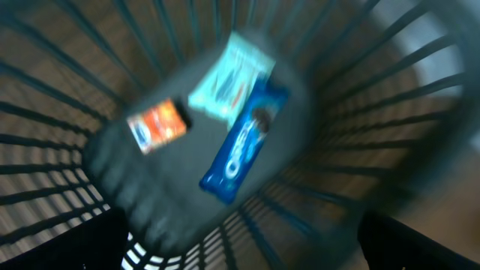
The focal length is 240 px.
With col = 1 - int(2 * x / width), which index would the orange packet @ x=156, y=125 get, column 1 or column 0? -> column 1
Sweeping across the image from its left edge, which of the blue cookie packet @ x=244, y=146 or the orange packet @ x=156, y=125 would the gripper draw level with first? -> the orange packet
